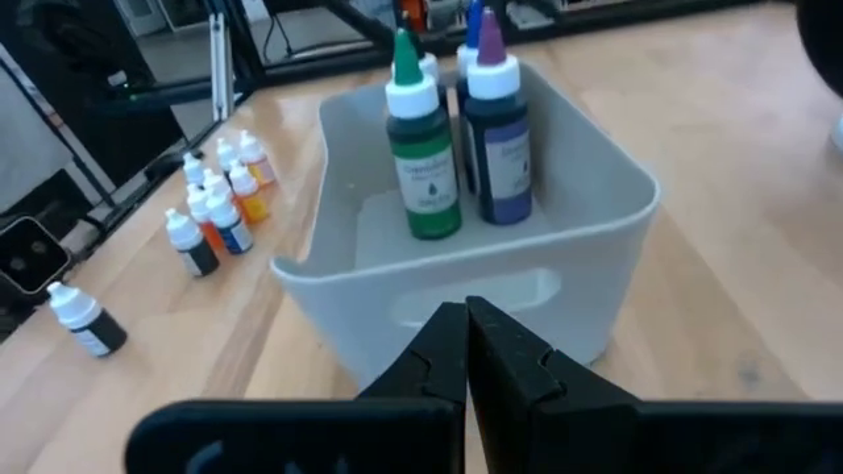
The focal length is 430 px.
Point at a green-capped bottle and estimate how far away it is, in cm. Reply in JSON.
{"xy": [416, 123], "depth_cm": 22.7}
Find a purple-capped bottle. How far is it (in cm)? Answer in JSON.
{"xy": [495, 104], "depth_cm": 22.7}
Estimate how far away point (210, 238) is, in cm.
30.1
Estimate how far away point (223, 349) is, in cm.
23.2
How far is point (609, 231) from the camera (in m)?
0.131
